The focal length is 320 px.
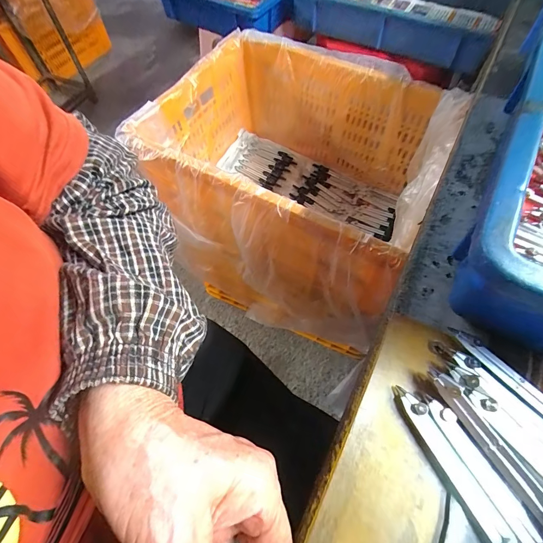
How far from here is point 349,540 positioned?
155 mm

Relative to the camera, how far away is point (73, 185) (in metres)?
0.224

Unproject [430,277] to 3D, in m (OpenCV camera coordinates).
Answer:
(0.114, 0.004, 0.226)

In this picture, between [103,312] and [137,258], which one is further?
[137,258]

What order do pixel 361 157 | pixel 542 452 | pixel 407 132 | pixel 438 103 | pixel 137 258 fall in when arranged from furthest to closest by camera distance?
pixel 361 157 → pixel 407 132 → pixel 438 103 → pixel 137 258 → pixel 542 452

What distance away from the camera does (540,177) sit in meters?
0.249

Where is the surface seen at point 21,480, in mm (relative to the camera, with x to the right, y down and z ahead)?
(-128, 107, 162)

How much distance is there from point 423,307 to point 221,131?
622mm

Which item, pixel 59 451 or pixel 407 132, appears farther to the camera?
pixel 407 132

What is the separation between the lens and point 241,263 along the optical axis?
56.5 centimetres

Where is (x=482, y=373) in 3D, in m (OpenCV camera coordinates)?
(0.122, 0.059, 0.182)

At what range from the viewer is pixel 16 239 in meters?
0.161

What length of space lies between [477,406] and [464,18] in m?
0.846

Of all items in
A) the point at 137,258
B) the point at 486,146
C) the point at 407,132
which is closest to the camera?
the point at 137,258

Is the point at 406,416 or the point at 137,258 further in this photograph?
the point at 137,258

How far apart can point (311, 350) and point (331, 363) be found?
6.0 centimetres

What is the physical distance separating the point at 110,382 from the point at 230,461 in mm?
67

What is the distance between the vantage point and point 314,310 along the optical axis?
1.793 ft

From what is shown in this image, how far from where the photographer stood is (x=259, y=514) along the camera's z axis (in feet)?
0.467

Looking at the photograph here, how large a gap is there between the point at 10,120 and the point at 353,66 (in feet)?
1.788

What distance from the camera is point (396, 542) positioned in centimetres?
15.4

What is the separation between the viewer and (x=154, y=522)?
0.122m

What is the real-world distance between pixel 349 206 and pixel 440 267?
19.43 inches
